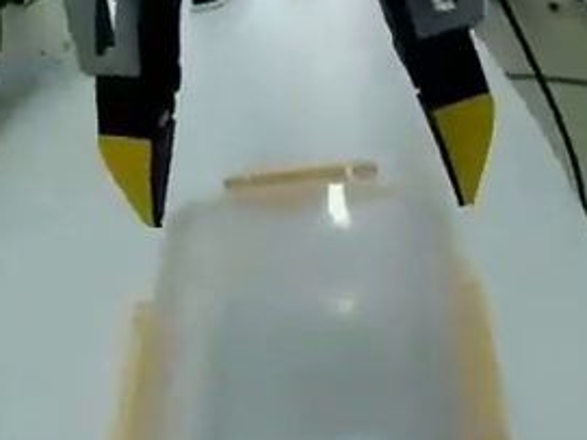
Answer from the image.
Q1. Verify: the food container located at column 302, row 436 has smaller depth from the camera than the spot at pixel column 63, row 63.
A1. Yes

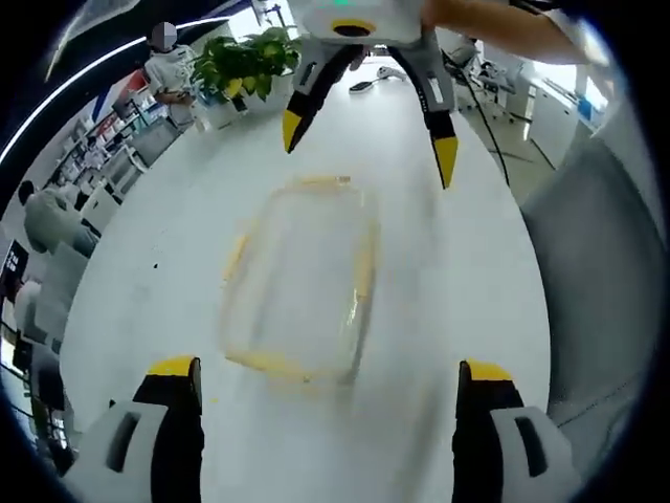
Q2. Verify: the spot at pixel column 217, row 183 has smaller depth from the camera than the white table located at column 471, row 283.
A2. No

